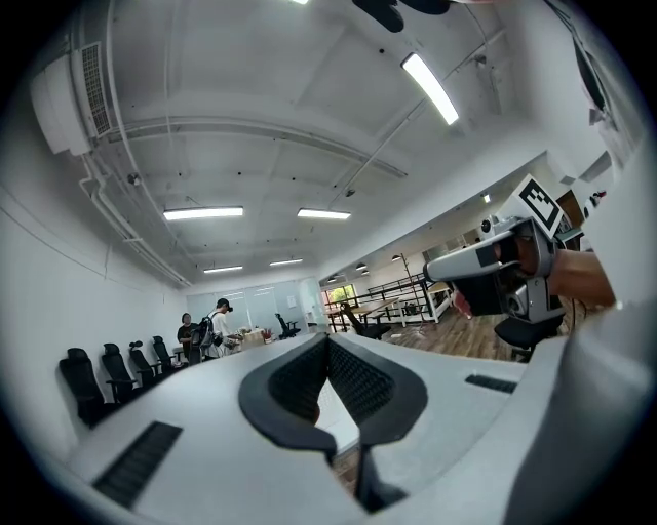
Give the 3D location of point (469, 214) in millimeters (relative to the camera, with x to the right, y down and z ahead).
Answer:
(6324, -2019, 5326)

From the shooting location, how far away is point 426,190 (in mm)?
2924

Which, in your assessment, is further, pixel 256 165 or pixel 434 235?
pixel 434 235

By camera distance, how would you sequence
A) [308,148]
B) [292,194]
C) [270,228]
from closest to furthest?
[308,148] → [292,194] → [270,228]

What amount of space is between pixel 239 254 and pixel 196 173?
385.8 centimetres

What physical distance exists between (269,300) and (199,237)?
3291 millimetres

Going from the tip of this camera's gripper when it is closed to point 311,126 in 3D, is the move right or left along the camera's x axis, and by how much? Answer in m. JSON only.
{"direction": "left", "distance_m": 0.227}

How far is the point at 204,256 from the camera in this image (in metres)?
4.625

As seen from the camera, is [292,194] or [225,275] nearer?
[292,194]

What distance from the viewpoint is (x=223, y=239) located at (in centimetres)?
425.1

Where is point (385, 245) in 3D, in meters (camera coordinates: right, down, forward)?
(1.592, -0.399, 4.094)

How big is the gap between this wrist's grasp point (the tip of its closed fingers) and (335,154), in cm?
286.6

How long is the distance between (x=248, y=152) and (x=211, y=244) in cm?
355.3

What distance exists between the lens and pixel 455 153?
7.304 ft

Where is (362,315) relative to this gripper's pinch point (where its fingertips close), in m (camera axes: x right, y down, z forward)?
(0.708, 1.067, 2.880)

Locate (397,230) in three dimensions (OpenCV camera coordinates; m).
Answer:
(1.783, -0.760, 3.698)

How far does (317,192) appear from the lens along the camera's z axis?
3535 mm

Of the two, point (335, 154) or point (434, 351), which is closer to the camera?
point (434, 351)

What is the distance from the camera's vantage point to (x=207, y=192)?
2.440m

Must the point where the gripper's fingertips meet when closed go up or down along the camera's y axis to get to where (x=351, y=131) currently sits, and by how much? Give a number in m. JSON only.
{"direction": "up", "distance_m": 2.036}

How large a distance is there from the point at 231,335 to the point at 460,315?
434.1cm

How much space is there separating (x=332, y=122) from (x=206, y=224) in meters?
3.606

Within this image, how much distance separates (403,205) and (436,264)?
398.2 centimetres

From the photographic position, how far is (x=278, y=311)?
5648 mm

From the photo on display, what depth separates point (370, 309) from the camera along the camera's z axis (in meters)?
3.353

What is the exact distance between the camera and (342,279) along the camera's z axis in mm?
6185

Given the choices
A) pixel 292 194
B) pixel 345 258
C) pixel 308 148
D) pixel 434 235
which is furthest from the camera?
pixel 434 235
